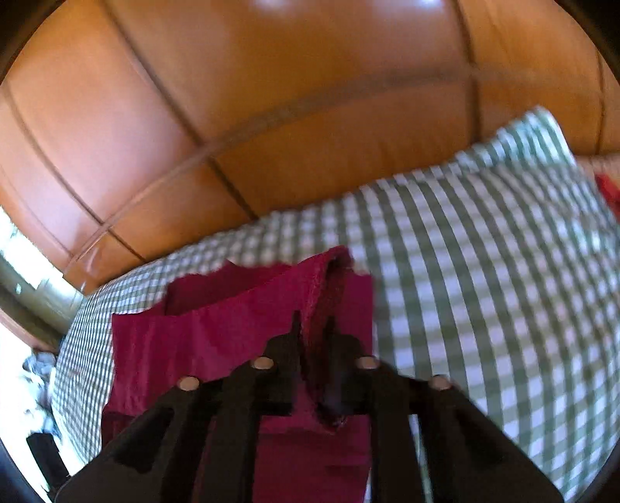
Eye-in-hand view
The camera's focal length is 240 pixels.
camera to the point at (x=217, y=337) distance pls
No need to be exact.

25 cm

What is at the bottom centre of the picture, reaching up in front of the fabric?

It is a black gripper with jointed fingers.

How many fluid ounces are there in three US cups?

There are 24 US fluid ounces in three US cups.

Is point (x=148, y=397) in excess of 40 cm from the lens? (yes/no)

no

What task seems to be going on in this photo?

Handling or folding a cloth

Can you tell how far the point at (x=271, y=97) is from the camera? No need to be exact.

23 cm

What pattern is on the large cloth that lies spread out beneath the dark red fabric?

It has a green and white checked pattern.

